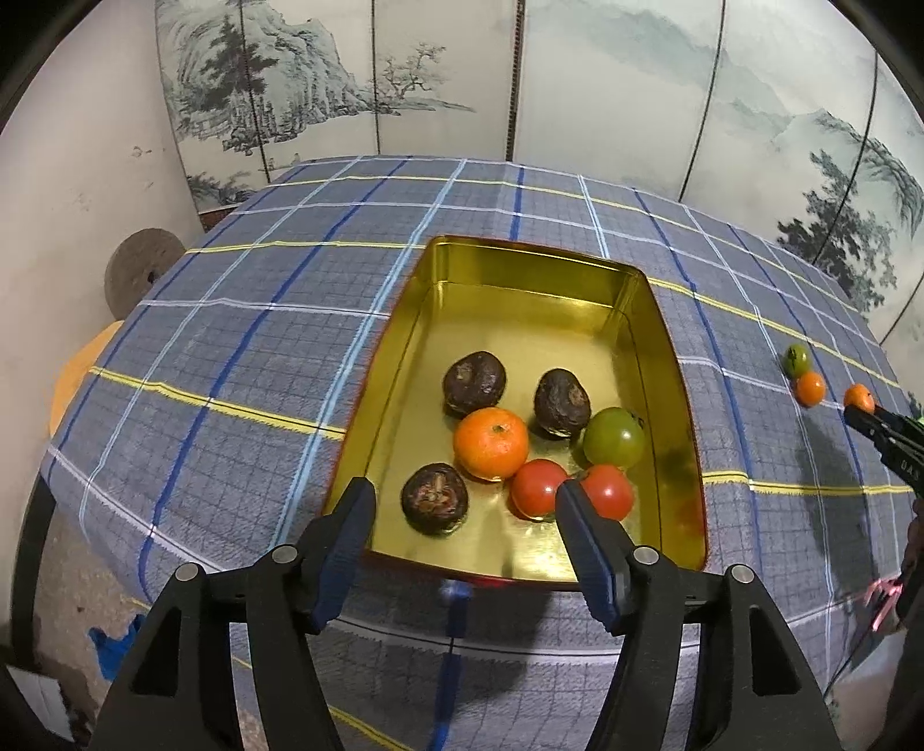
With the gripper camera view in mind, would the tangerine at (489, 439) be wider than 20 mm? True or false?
True.
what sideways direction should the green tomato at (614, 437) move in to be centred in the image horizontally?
left
